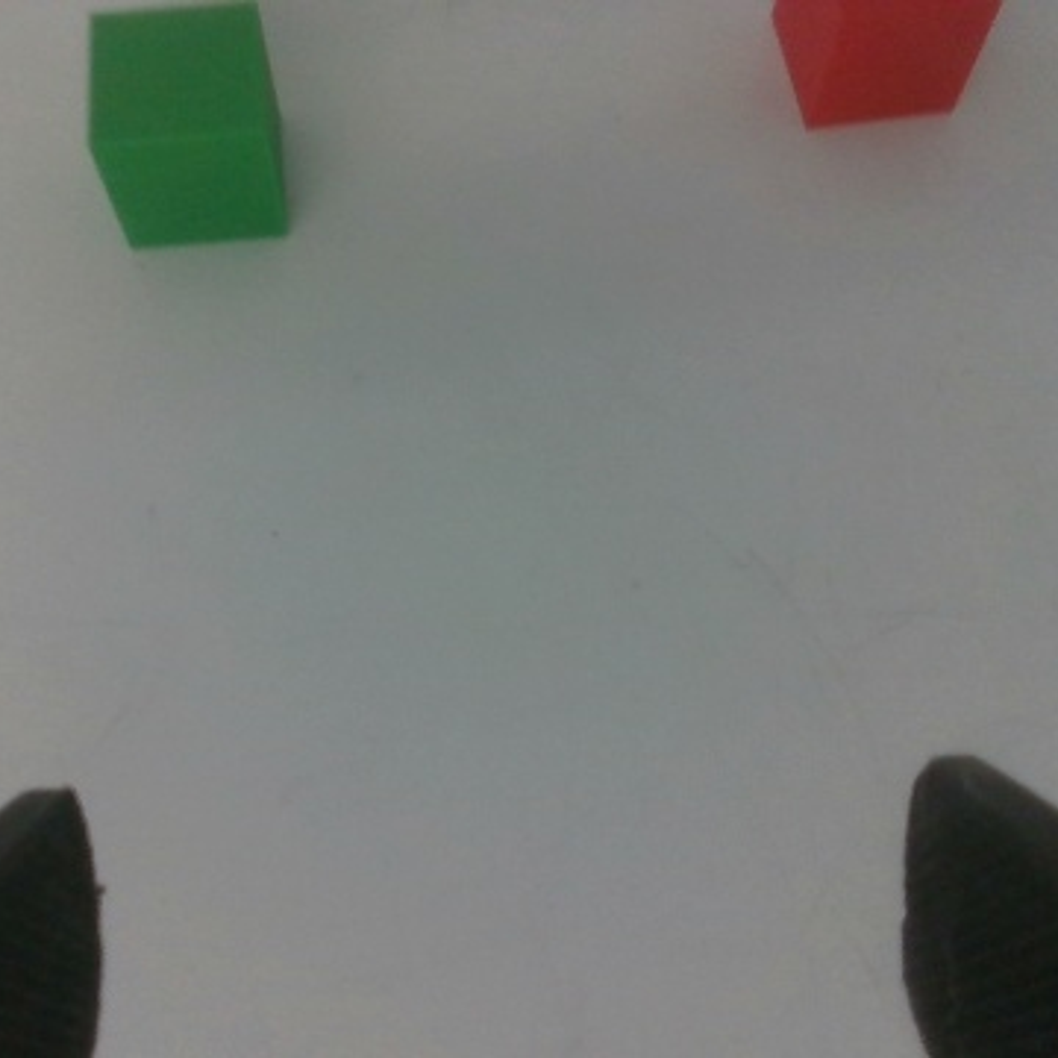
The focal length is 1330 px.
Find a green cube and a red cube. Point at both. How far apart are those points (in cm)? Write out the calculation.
Green cube: at (189, 119), depth ~ 38.8 cm
Red cube: at (883, 54), depth ~ 41.2 cm
Offset in the image plane ~ 21.0 cm
Depth offset = 41.2 - 38.8 = 2.4 cm
Straight-line distance = sqrt(offset in the image plane**2 + depth offset**2) = sqrt(21.0**2 + 2.4**2) = 21.1 cm
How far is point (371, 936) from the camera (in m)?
0.339
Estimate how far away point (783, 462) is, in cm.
38.9
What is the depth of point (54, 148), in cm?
45.2
